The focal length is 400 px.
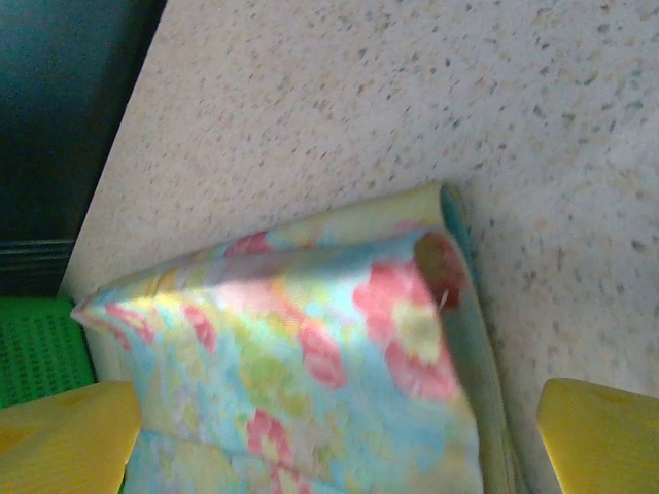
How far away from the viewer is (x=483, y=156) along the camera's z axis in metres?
0.137

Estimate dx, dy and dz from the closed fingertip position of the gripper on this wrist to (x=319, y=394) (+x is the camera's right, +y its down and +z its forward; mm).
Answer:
(-6, 30, 88)

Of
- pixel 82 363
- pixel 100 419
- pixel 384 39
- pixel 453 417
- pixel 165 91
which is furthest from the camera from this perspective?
pixel 82 363

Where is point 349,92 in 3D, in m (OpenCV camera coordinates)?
(0.008, -0.069, 0.173)

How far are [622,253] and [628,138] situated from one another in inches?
1.25

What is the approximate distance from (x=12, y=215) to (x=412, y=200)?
16.91 inches

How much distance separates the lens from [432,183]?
13.9 cm

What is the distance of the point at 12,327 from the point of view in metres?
0.425

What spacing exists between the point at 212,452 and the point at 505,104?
0.880ft

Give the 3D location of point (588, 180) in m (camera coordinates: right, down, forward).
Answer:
(0.075, -0.021, 0.117)

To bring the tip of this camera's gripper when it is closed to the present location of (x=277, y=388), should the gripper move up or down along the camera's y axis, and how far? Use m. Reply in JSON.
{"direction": "down", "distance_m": 0.035}

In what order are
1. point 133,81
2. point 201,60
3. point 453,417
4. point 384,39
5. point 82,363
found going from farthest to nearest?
point 82,363 > point 133,81 > point 201,60 > point 384,39 > point 453,417

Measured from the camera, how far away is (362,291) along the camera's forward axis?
130 millimetres

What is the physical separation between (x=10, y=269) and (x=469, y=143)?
1.766 feet

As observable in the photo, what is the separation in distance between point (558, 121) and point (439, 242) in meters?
0.051

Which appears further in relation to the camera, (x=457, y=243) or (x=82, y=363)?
(x=82, y=363)

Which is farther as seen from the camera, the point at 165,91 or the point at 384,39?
the point at 165,91

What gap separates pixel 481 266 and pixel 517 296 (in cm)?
1.6

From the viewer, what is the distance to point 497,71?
0.429 feet

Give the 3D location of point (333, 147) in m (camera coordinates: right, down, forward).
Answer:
(0.001, -0.047, 0.183)

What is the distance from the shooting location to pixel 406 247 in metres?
0.118

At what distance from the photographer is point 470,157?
0.460 ft

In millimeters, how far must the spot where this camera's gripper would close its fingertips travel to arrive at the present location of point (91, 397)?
52

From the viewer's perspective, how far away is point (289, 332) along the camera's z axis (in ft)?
0.585

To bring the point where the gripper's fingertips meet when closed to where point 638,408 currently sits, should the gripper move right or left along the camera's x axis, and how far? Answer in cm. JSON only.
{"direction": "right", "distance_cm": 5.5}

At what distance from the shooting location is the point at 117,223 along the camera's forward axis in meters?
0.373

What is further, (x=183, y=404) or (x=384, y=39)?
(x=183, y=404)
